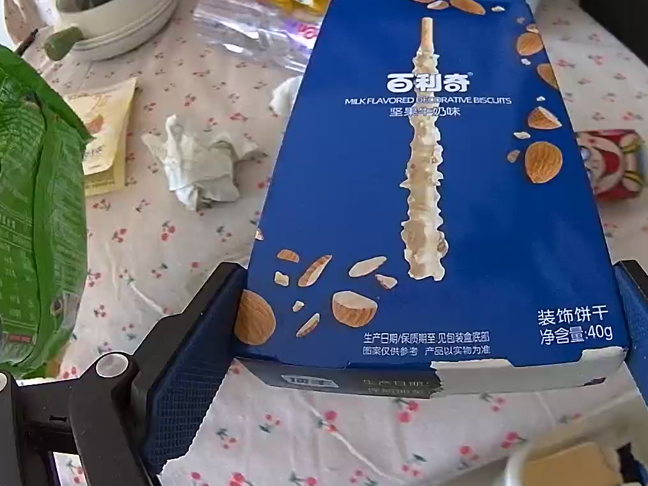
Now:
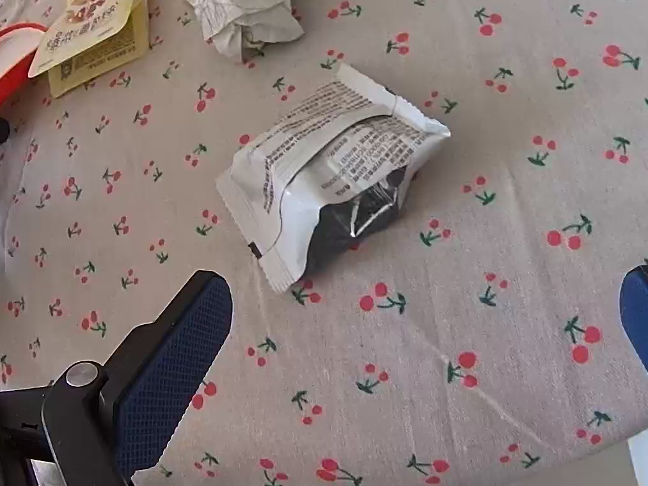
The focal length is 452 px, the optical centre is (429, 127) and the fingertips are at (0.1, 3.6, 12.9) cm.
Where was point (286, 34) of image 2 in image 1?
[228, 196]
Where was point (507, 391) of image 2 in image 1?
[356, 437]
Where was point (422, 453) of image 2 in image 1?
[299, 471]
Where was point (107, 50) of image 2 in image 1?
[93, 180]
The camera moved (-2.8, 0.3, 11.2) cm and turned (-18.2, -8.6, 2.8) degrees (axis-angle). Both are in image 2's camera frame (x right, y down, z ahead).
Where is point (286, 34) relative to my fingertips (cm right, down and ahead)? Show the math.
Same point in image 1: (228, 196)
Lens distortion: too large to triangulate
Depth by eye ≈ 21.8 cm
Right of the camera ≈ -7.3 cm
Down from the camera ≈ -4.7 cm
From the fingertips = (right, down, depth) − fingertips = (-7.3, -4.7, 21.8) − (0.1, 3.6, 12.9) = (-7.4, -8.3, 8.9) cm
Would closing now pinch that exact spot? no
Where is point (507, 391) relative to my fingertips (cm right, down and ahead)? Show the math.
Same point in image 1: (356, 437)
Lens distortion: too large to triangulate
Depth by eye ≈ 14.8 cm
Right of the camera ≈ 3.0 cm
Down from the camera ≈ 10.0 cm
From the fingertips = (right, down, depth) − fingertips = (3.0, 10.0, 14.8) − (0.1, 3.6, 12.9) = (2.9, 6.4, 1.9) cm
Would closing now pinch that exact spot? no
